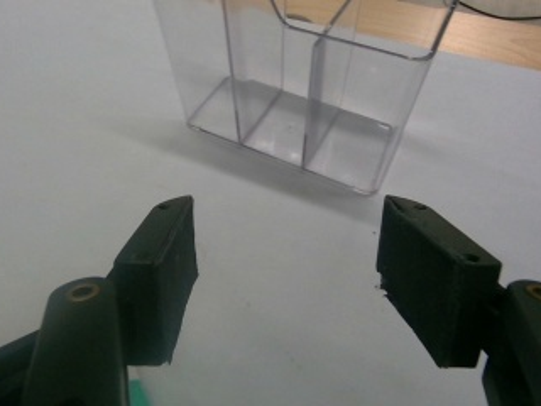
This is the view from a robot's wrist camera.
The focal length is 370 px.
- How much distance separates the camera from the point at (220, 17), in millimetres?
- Estimated at 160 millimetres.
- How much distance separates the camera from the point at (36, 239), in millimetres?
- Estimated at 191 millimetres.
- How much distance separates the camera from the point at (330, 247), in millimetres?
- Estimated at 187 millimetres.
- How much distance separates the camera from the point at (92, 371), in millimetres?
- Estimated at 49 millimetres.
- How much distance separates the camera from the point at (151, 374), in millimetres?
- Estimated at 154 millimetres.
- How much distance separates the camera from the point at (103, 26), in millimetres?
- Estimated at 303 millimetres.
